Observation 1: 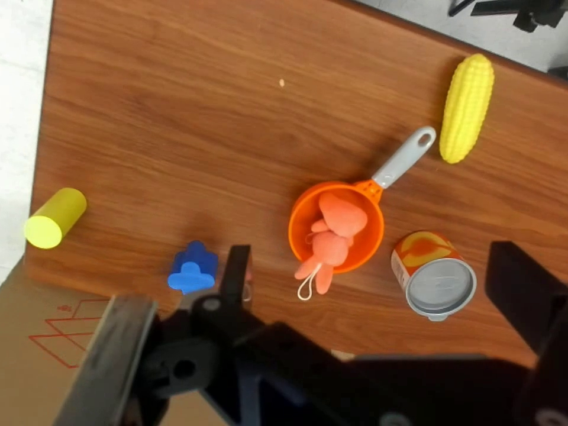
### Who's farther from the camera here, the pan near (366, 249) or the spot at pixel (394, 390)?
pan near (366, 249)

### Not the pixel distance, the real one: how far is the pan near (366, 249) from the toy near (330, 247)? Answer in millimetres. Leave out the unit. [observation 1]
41

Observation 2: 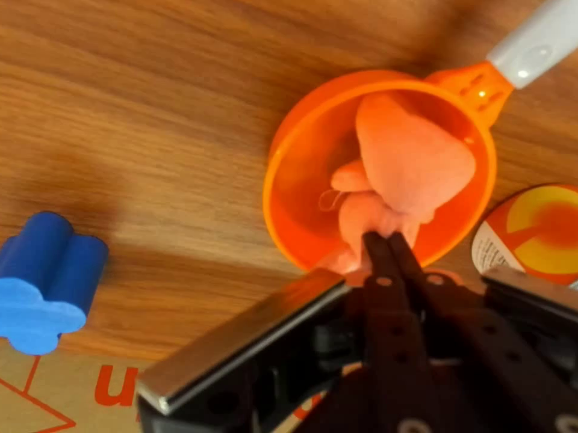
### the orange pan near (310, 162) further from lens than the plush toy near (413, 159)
yep

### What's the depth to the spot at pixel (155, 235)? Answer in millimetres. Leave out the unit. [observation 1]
427

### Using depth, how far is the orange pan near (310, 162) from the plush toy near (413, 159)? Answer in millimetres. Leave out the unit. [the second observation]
50

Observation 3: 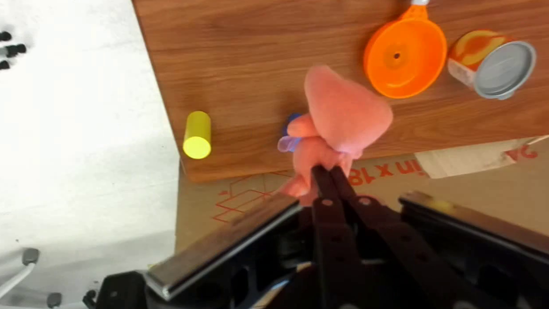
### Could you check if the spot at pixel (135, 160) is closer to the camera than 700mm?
nope

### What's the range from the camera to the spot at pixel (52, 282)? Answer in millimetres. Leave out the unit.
1892

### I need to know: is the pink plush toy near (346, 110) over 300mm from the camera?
nope

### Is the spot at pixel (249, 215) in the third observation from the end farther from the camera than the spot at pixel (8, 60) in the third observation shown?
nope

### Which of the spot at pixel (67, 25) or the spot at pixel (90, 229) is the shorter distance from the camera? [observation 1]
spot at pixel (67, 25)

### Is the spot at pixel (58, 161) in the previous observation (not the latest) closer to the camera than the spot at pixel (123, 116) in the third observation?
yep

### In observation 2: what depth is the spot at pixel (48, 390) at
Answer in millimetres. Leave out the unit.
252

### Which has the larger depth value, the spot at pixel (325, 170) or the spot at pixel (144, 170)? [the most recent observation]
spot at pixel (144, 170)

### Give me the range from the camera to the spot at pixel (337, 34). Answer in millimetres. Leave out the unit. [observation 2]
155

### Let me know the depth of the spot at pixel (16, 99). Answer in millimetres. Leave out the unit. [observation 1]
1218

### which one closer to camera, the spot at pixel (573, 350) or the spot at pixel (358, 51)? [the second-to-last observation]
spot at pixel (573, 350)

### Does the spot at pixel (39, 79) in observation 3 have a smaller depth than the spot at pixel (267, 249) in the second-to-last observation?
nope

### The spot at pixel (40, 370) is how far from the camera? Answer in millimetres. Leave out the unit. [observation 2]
258

